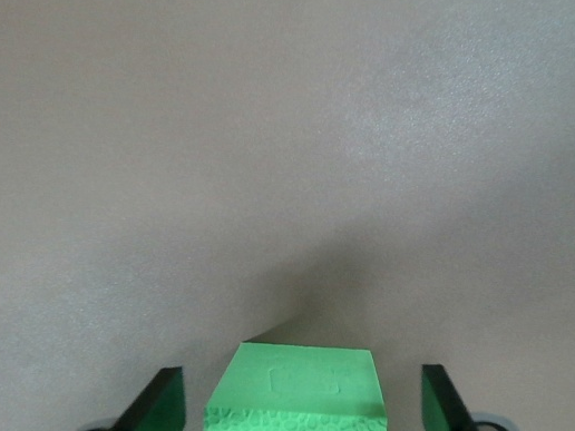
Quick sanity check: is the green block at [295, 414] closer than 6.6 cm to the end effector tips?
Yes.
